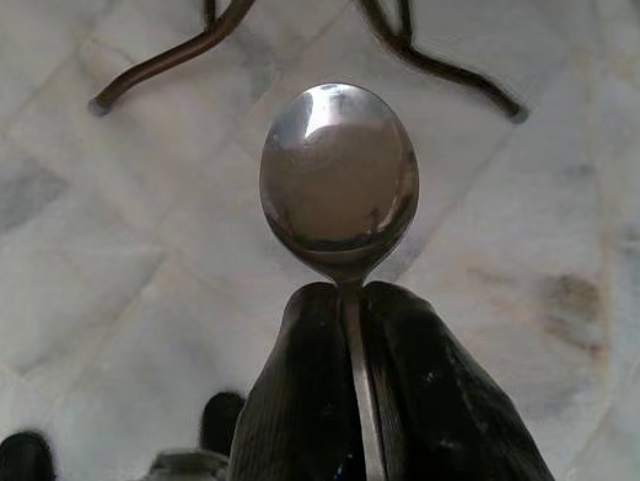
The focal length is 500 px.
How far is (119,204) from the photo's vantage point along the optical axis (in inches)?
27.83

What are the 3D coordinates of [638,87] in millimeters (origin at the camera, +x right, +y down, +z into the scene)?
(534, -256, 860)

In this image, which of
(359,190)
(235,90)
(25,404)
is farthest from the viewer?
(235,90)

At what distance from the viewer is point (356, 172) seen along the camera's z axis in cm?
11.0

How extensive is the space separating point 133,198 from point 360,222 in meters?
0.67

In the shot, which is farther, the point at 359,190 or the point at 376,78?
the point at 376,78

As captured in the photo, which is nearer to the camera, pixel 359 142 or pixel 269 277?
pixel 359 142

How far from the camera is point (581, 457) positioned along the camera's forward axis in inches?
26.22

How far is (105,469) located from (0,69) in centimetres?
63.2

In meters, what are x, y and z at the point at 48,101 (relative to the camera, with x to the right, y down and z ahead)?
(-0.419, -0.214, 0.759)

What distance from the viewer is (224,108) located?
0.76 m

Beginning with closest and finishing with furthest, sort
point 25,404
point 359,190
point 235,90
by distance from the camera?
1. point 359,190
2. point 25,404
3. point 235,90

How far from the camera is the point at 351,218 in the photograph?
10.8 cm

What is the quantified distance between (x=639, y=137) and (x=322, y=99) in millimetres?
896

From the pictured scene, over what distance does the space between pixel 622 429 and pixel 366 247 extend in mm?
737

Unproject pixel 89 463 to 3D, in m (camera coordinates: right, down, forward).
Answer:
(-0.294, 0.282, 0.621)

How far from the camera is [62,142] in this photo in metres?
0.73

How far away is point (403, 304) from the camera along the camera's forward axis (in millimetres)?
82

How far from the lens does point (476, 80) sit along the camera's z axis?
0.73 meters

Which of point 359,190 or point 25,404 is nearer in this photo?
point 359,190

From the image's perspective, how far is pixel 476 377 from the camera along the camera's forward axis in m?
0.07

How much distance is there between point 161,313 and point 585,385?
58.3 cm

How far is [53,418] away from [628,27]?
3.577 ft
